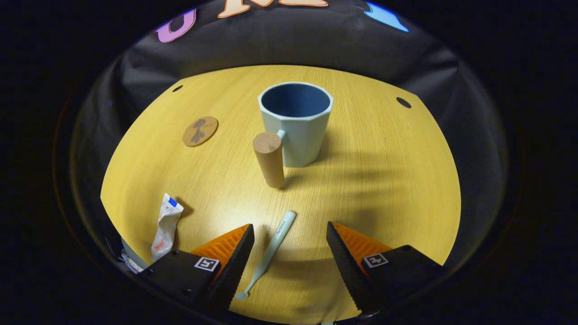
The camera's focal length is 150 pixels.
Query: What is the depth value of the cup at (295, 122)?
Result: Estimated at 12 cm.
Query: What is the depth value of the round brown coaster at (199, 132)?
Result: Estimated at 24 cm.
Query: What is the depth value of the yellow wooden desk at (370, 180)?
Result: Estimated at 19 cm.
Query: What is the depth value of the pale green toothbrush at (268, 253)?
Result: Estimated at 14 cm.
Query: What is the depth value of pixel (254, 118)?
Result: Estimated at 26 cm.
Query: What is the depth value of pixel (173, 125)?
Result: Estimated at 27 cm.
